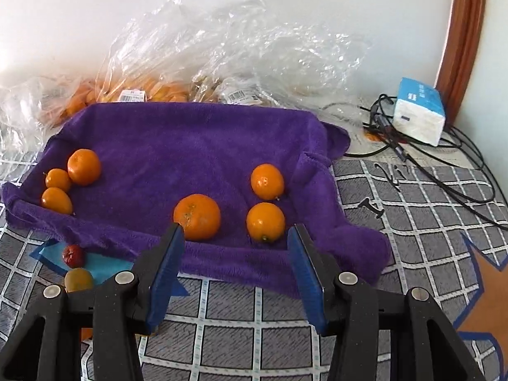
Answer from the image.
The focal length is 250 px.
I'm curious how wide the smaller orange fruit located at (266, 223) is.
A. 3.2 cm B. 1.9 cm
A.
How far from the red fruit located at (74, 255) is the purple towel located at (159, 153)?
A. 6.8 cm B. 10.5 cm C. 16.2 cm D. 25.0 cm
C.
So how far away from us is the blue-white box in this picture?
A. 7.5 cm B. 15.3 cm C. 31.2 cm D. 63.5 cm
C.
